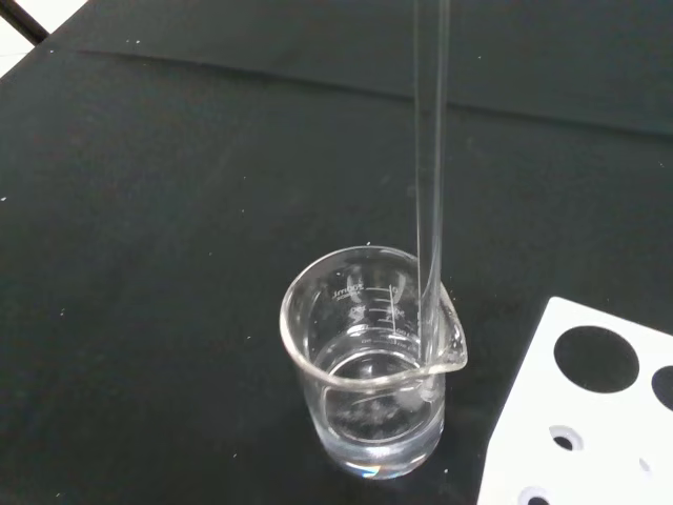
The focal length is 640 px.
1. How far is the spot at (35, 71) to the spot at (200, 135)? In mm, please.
190
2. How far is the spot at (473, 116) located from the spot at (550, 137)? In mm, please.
56
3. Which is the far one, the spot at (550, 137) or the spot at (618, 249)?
spot at (550, 137)
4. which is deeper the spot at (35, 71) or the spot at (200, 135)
spot at (35, 71)
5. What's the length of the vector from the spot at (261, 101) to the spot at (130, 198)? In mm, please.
127
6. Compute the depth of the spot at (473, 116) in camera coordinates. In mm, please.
460
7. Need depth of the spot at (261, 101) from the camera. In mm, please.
497
